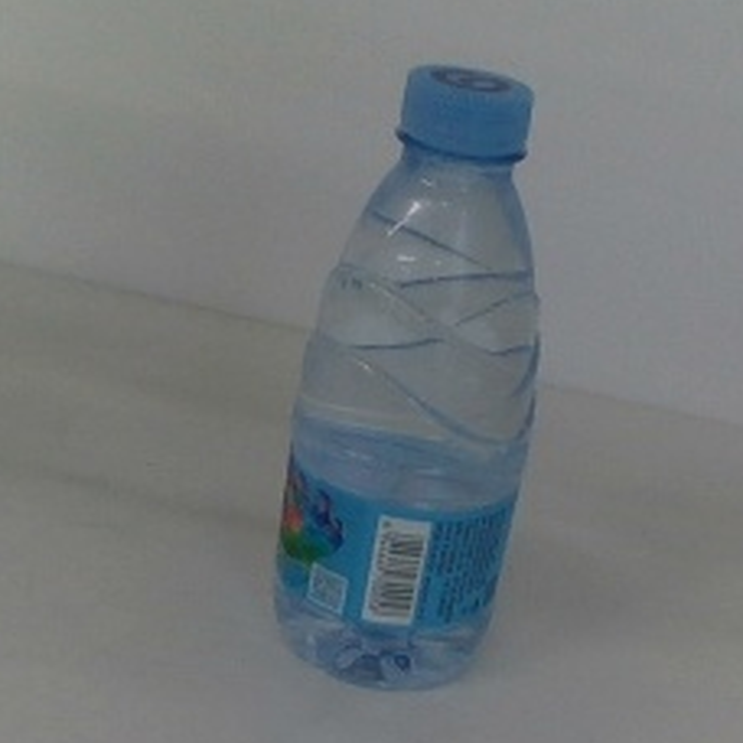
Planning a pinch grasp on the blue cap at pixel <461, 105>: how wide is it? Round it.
3cm
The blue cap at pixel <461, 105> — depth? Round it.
35cm
